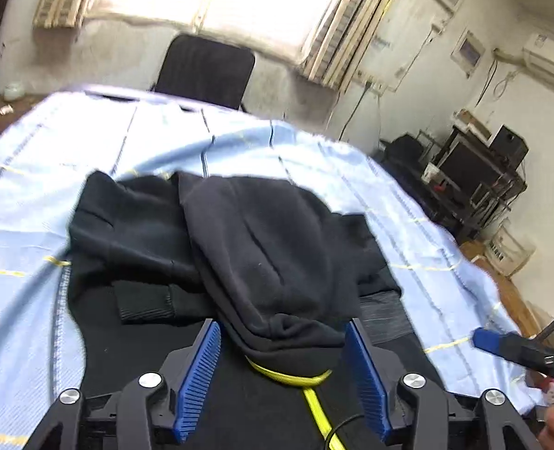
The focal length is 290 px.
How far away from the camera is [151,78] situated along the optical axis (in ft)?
3.840

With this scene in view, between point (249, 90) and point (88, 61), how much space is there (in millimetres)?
860

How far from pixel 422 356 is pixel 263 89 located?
55.53 inches

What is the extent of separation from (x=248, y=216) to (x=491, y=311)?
0.452 metres

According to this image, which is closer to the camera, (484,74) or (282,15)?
(282,15)

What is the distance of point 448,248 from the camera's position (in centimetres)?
56.5

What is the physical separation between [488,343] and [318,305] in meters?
0.152

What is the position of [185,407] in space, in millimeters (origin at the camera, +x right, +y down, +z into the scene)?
(-27, 53, 68)

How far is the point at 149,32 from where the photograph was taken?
1.025 m

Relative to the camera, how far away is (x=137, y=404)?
6.0 cm

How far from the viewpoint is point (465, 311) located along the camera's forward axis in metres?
0.421

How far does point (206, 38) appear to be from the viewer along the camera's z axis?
1113 millimetres

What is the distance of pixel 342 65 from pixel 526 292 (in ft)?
5.091

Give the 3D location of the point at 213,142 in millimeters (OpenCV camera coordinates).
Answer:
(-111, -146, 481)

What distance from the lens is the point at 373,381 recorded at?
2.97 inches

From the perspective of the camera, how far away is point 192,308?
0.216 metres

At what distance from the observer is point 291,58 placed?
1.270m

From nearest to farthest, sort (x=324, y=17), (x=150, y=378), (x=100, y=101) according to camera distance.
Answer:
1. (x=150, y=378)
2. (x=100, y=101)
3. (x=324, y=17)

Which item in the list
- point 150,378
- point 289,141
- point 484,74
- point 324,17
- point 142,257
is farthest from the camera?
point 484,74

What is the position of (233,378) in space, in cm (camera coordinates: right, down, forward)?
(-3.4, 11.5, 19.3)

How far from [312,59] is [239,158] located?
3.246 feet

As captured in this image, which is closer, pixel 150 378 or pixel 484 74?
pixel 150 378

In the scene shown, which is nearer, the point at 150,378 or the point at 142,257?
the point at 150,378
